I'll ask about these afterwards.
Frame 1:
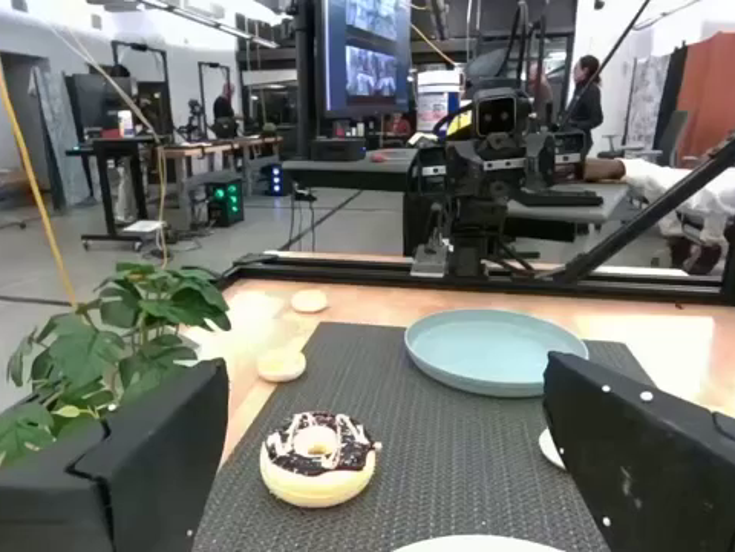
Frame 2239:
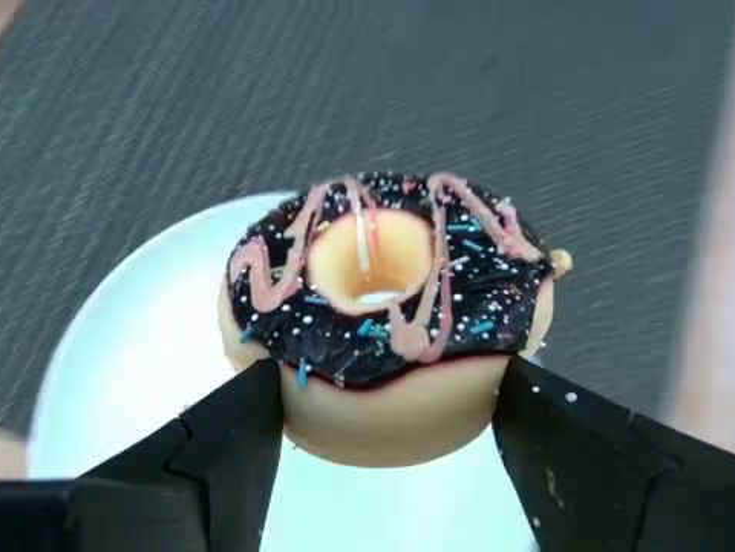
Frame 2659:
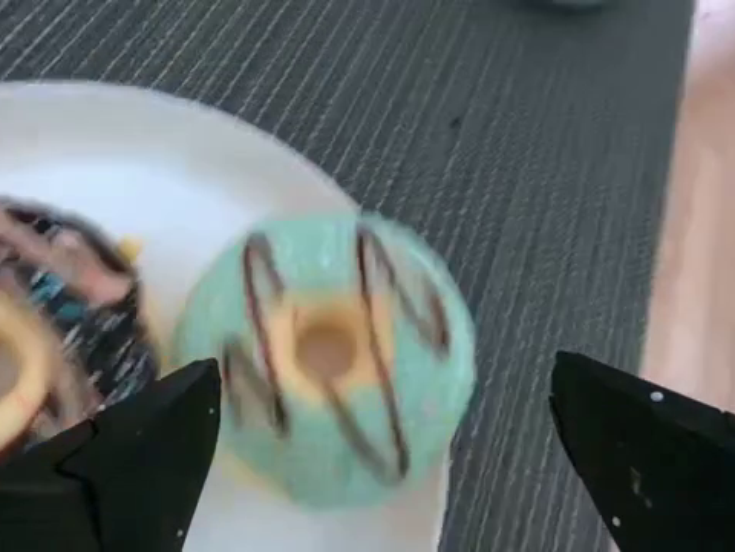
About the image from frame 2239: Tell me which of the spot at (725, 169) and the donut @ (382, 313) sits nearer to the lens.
The donut @ (382, 313)
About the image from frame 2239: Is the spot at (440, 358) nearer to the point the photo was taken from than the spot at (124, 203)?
Yes
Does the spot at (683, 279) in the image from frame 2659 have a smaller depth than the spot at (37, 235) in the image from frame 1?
Yes
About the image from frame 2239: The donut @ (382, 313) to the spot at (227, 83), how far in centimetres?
19.3 cm
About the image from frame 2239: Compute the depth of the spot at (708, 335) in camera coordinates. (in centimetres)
27.2 cm
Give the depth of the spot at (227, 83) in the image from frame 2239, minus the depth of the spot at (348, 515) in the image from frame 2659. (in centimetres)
9.3 cm
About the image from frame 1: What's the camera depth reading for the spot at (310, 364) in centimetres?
53.0 cm
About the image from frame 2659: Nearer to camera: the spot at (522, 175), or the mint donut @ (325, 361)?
The mint donut @ (325, 361)
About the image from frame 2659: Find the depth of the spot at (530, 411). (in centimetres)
21.8 cm
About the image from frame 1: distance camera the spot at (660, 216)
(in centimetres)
70.6 cm
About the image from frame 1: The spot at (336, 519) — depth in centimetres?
32.3 cm
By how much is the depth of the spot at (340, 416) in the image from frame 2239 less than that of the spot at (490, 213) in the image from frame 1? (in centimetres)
63.5 cm
